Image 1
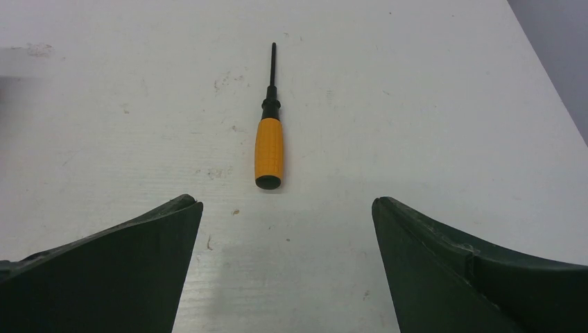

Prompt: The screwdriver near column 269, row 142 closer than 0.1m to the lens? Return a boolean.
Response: false

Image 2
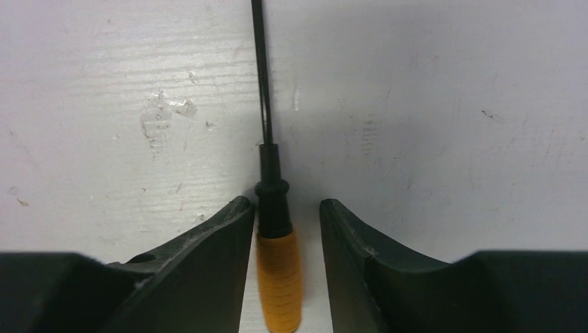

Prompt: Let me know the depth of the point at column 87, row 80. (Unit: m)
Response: 0.133

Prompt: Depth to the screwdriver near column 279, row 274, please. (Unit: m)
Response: 0.145

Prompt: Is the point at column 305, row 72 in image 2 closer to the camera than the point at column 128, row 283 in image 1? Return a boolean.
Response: false

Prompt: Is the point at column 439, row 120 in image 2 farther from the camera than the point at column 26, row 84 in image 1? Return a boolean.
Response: false

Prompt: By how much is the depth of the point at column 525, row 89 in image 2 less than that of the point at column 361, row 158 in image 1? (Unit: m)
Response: 0.115

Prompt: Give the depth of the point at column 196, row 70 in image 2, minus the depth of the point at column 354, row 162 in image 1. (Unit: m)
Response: -0.114

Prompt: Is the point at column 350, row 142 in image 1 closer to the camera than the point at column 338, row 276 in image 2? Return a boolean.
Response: false

